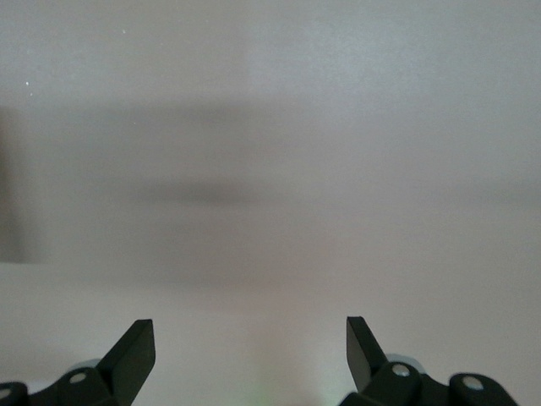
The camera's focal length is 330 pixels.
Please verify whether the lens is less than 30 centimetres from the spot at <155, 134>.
no
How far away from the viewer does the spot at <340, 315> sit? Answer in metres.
Depth: 0.550 metres.
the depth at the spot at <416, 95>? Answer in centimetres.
The spot at <416, 95> sits about 42.6 centimetres away.
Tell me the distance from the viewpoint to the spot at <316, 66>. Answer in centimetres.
Roughly 42.0 centimetres.
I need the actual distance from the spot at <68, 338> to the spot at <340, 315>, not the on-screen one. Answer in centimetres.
Around 49.3 centimetres, point to point.
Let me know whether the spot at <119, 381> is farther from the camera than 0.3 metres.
no
